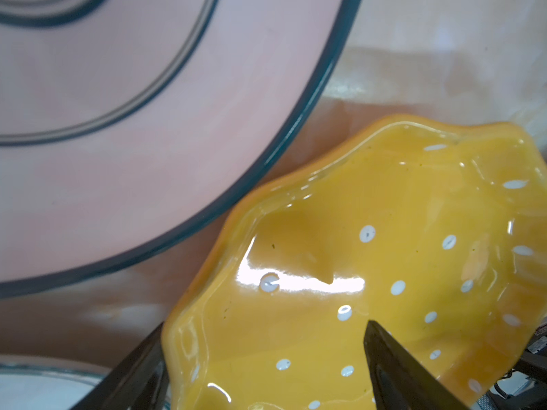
Q1. please estimate depth for pixel x=444, y=348
A1. Approx. 0.155 metres.

Q2. How far off is pixel x=371, y=256 from whoever took this picture?
A2. Approx. 0.114 metres.

Q3. What's the z-distance of pixel x=290, y=251 from the camera?
A3. Approx. 0.101 metres.

Q4. which of pixel x=436, y=248 and pixel x=427, y=96 does the camera see from farther away
A4. Pixel x=436, y=248.

Q5. Which is farther out, pixel x=468, y=297 or pixel x=480, y=56?
A5. Pixel x=468, y=297.

